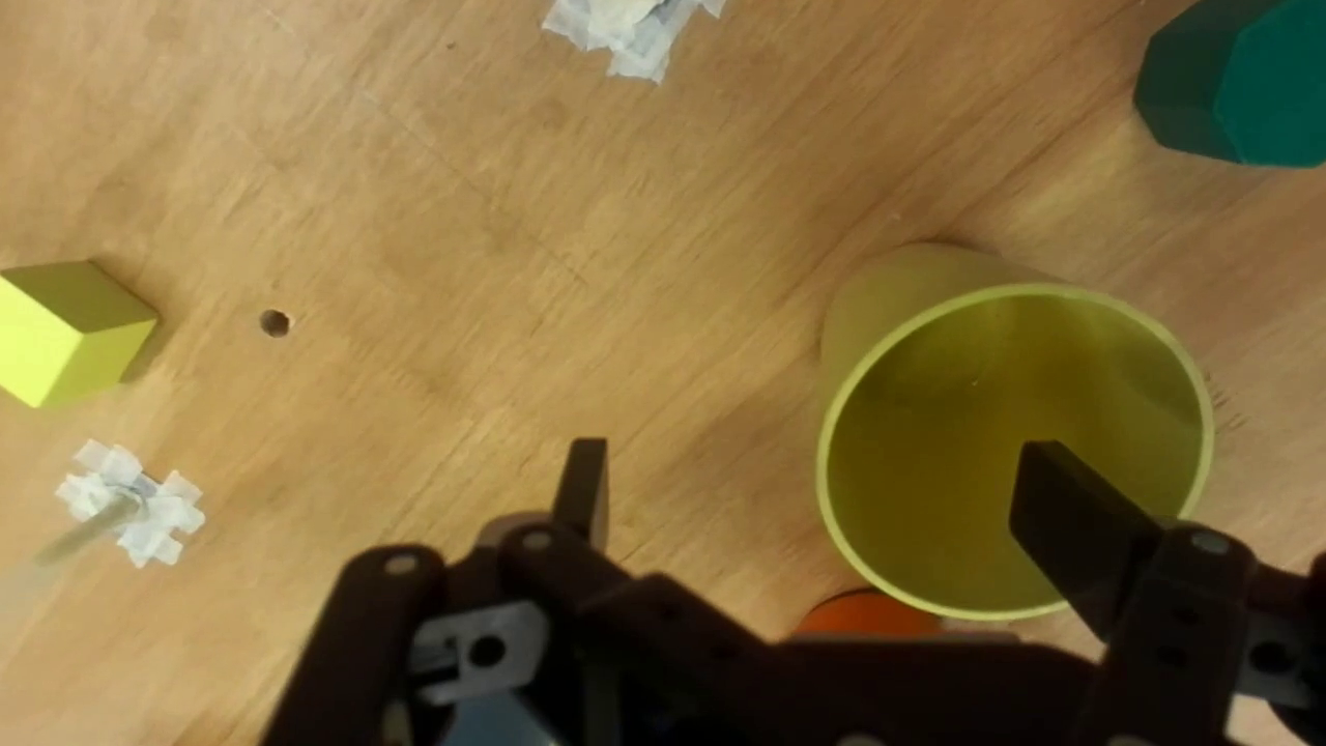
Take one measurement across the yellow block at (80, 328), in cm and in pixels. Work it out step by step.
True size ≈ 4.3 cm
Edge pixels: (80, 260), (80, 397)
Size in the image = 397 - 260 = 137 px
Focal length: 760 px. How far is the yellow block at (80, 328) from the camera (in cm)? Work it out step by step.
Distance from the camera = focal length · true size / size in the image = 760 · 4.3 / 137 = 23.9 cm
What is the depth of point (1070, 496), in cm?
13.9
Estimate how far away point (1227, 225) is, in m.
0.21
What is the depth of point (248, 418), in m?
0.26
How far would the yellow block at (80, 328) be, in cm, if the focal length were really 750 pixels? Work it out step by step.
Distance from the camera = focal length · true size / size in the image = 750 · 4.3 / 137 = 23.5 cm
